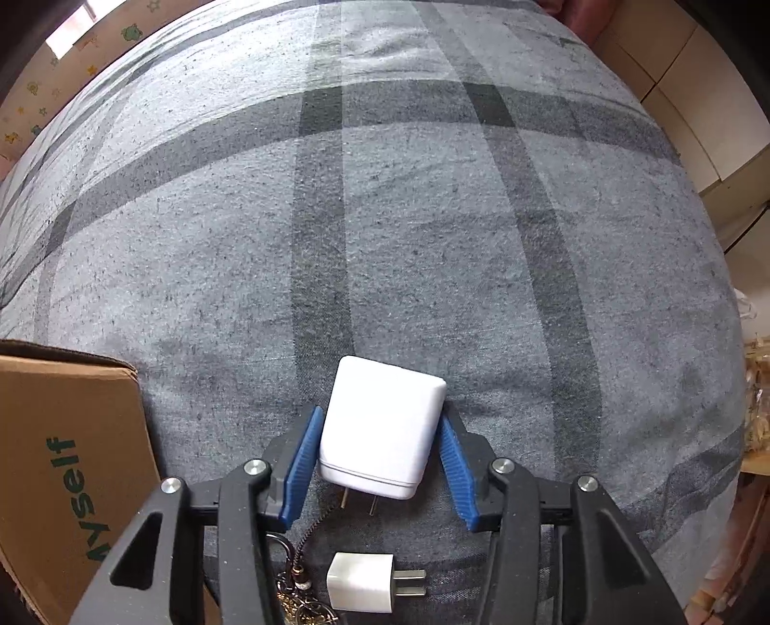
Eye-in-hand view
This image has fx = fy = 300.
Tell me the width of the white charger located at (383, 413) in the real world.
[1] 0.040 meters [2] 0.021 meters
[1] 0.040 meters

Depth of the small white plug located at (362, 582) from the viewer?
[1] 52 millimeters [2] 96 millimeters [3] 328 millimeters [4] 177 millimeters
[2] 96 millimeters

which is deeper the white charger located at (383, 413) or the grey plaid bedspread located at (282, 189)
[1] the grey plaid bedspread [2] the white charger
[1] the grey plaid bedspread

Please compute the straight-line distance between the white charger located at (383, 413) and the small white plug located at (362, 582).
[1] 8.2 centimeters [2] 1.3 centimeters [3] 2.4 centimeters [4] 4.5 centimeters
[1] 8.2 centimeters

